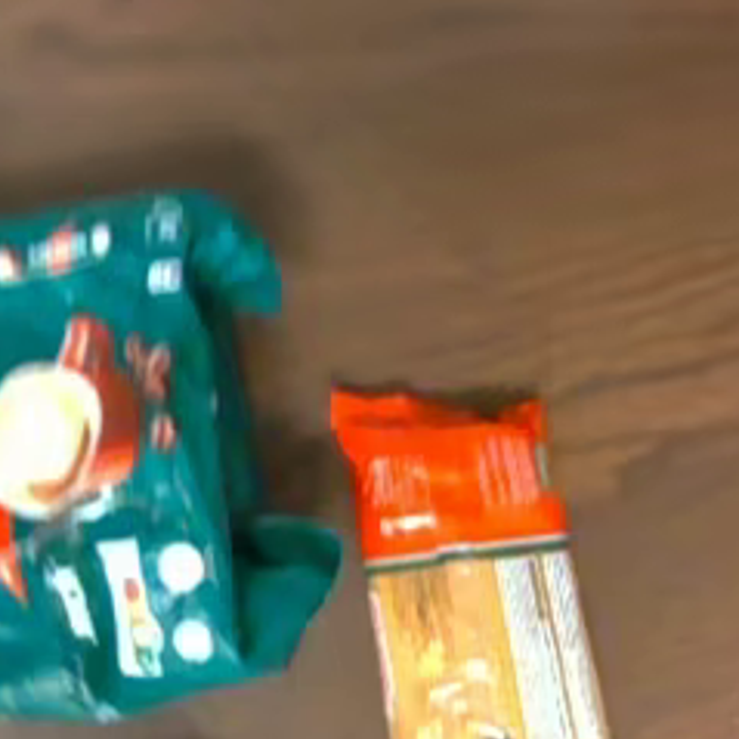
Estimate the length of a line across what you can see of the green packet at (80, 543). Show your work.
Real size ≈ 19.1 cm
Opposite edges: (44, 216), (100, 720)
Size in pixels = sqrt((100 - 44)^2 + (720 - 216)^2) = 507 px
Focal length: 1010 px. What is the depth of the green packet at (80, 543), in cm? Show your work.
Depth = focal length * real size / size in pixels = 1010 * 19.1 / 507 = 38.0 cm
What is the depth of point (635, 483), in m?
0.445
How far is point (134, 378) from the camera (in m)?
0.356
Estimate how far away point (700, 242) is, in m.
0.470
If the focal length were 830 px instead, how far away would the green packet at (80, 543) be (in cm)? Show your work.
Depth = focal length * real size / size in pixels = 830 * 19.1 / 507 = 31.3 cm
